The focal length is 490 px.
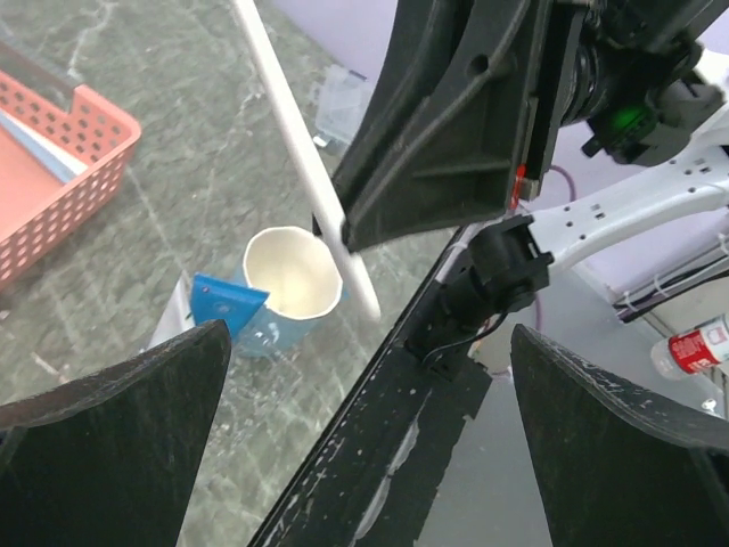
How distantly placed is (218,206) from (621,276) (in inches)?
25.19

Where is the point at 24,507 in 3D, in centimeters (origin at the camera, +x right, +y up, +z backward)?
(-4.6, -3.2, -6.9)

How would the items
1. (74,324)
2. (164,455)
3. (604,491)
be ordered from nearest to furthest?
(604,491) → (164,455) → (74,324)

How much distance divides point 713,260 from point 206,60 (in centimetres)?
74.8

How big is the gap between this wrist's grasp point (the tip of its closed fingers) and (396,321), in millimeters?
413

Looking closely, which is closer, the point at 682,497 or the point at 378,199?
the point at 682,497

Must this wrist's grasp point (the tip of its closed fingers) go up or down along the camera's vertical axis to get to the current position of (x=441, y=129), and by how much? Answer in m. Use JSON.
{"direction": "up", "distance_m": 0.073}

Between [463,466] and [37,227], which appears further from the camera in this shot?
[463,466]

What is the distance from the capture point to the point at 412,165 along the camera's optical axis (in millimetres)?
183

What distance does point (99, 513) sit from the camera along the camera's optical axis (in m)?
0.085

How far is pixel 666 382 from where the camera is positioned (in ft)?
2.457

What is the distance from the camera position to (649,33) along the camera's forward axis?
225mm

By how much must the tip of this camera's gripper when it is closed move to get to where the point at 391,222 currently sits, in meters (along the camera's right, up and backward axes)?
(0.009, 0.037, -0.036)

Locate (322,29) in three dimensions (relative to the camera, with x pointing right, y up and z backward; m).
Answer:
(-0.065, 0.388, -0.783)

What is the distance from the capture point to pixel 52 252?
0.424 m

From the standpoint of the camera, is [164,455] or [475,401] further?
[475,401]

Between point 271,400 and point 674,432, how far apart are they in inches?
16.03

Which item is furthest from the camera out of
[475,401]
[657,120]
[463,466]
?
[475,401]

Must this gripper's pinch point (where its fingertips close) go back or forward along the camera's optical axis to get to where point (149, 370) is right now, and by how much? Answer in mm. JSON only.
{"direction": "back", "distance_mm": 46}

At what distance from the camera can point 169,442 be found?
11.1cm

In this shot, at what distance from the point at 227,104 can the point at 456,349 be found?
1.333 feet

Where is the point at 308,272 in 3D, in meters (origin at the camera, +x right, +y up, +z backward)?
(-0.048, 0.000, -0.431)

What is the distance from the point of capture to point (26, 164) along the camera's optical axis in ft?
1.475

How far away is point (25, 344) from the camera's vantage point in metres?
0.380

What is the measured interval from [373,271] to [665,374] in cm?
52.1

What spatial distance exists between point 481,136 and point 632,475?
157 millimetres

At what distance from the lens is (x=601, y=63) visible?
24.8cm
